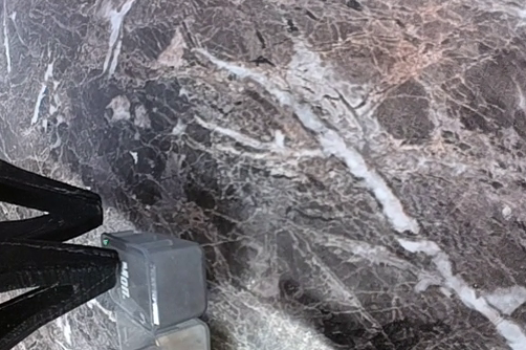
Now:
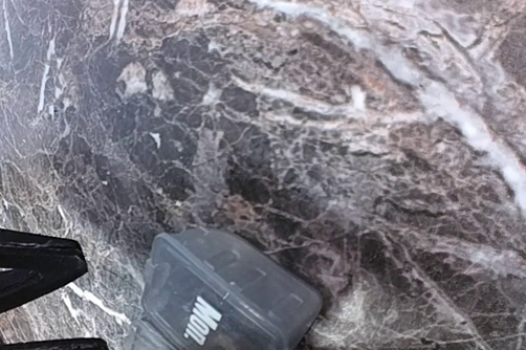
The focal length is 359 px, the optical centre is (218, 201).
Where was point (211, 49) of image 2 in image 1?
[181, 94]
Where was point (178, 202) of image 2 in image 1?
[148, 206]
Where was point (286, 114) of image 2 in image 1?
[230, 146]
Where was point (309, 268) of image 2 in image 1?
[241, 257]
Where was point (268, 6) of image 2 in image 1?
[225, 68]
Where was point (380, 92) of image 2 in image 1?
[294, 135]
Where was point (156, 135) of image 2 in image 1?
[134, 154]
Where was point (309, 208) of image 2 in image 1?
[242, 212]
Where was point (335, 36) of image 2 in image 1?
[268, 94]
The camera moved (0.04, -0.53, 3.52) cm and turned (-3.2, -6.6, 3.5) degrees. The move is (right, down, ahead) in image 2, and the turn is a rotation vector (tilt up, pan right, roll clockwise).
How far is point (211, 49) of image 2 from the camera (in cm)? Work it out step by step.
In image 1: (181, 94)
Lens distortion: too large to triangulate
Estimated depth ≈ 8.9 cm
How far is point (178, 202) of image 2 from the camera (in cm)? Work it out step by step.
In image 1: (148, 206)
Lens distortion: small
Corrected for the turn = (148, 206) rotated by (3.2, 6.6, -3.5) degrees = (190, 189)
Parallax in y = 189 − 202 = -13 px
Pixels from centre = 189 − 201 = -12 px
Depth = (focal length × move down − pixels from centre × move ahead) ÷ parallax = (359 × (-0.53) − (-12) × 3.52) ÷ (-13) = (-190.27 − (-42.24)) ÷ (-13) = -148.03 ÷ (-13) = 11.4 cm
